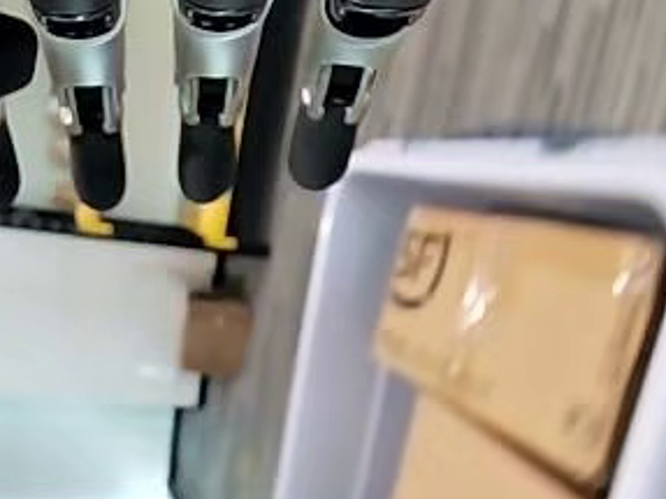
Q1. Distance of the spot at x=613, y=340 from the lens?
[A] 85.2 centimetres [B] 8.5 centimetres [C] 39.5 centimetres [D] 18.3 centimetres
A1. C

Q2. How much extra distance from the camera does the spot at x=469, y=42 have compared with the spot at x=553, y=63?
[A] 3.4 centimetres [B] 14.5 centimetres [C] 1.7 centimetres [D] 7.0 centimetres
A2. B

Q3. How far is the spot at x=184, y=24 from where the picture was taken?
[A] 10.2 centimetres [B] 20.5 centimetres [C] 14.5 centimetres
A3. C

